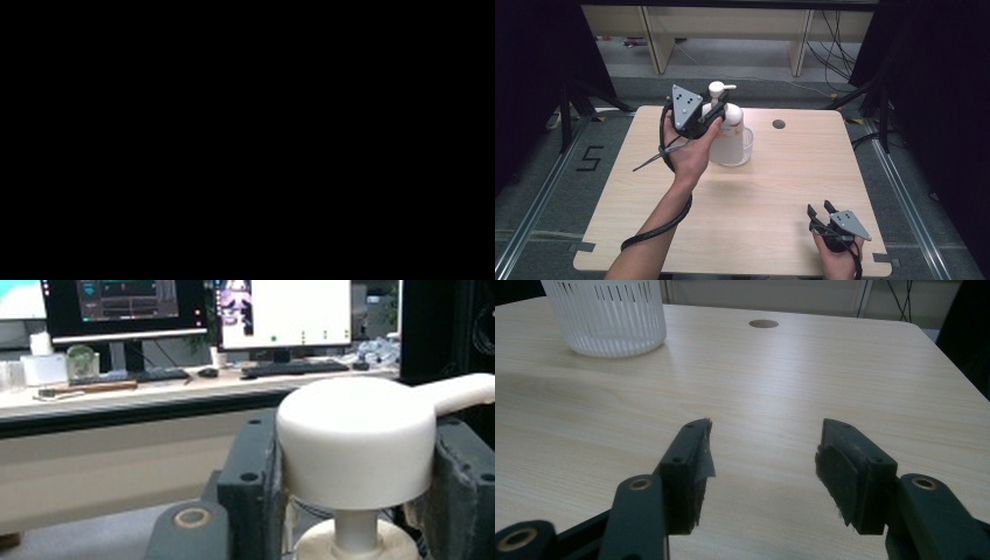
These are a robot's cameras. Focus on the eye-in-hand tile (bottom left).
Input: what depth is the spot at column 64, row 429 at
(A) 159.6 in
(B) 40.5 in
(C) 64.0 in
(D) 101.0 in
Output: B
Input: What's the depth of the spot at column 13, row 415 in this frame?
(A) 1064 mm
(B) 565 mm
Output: A
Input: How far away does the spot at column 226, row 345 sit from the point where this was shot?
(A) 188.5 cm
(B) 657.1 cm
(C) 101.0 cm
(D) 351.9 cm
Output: A
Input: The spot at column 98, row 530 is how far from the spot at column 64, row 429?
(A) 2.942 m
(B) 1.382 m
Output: B
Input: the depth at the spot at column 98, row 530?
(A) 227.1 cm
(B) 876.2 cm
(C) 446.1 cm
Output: A
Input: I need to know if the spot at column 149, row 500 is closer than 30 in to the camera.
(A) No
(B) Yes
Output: A
